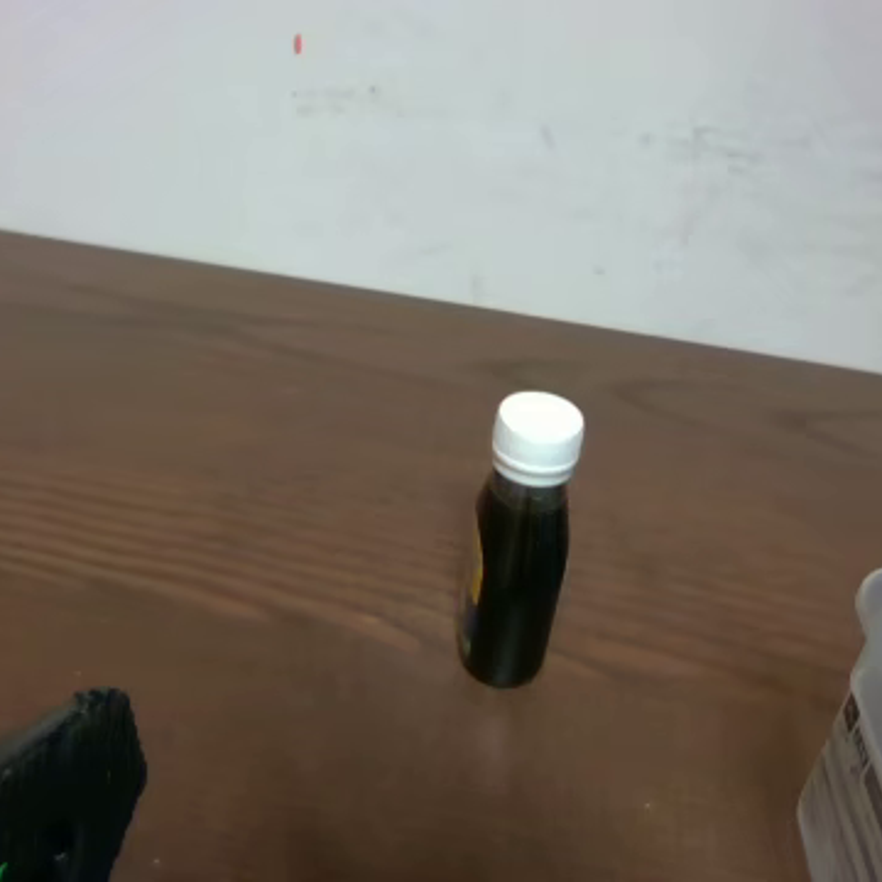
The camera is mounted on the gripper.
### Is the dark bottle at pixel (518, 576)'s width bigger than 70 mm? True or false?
False.

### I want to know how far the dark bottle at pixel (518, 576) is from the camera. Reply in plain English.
The z-distance from the camera to the dark bottle at pixel (518, 576) is 280 mm.

